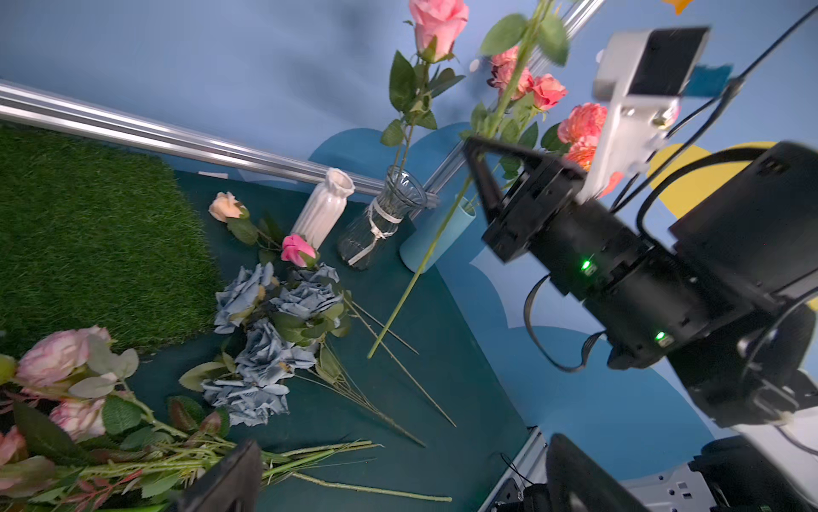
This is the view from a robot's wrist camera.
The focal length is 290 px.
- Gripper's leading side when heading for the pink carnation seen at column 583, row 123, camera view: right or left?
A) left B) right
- B
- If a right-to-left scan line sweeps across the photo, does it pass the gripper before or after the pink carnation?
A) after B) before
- A
